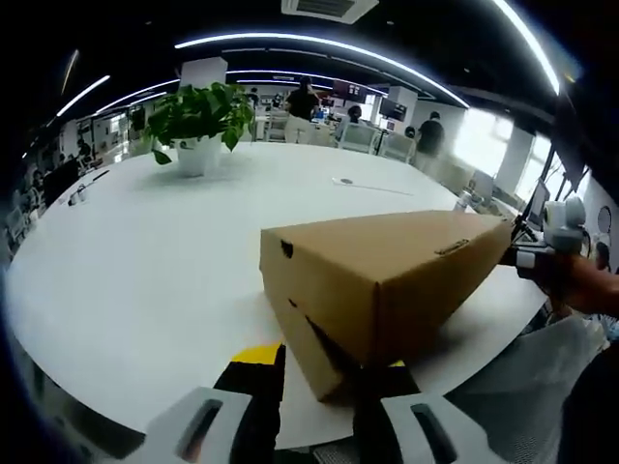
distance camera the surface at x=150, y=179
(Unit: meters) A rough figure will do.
0.5
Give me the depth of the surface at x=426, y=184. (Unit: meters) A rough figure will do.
0.8
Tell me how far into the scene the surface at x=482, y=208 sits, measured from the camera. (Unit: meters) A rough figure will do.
2.1
